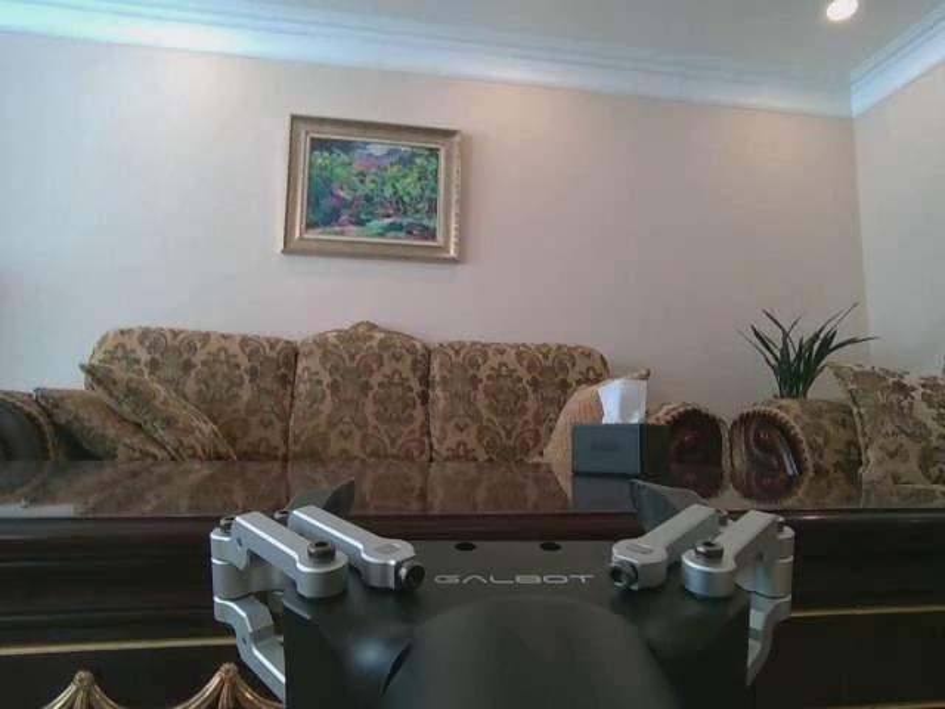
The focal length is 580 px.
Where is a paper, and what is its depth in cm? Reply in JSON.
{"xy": [625, 395], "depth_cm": 92.3}
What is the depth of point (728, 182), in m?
2.909
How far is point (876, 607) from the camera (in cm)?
52.9
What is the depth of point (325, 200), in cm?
257.3
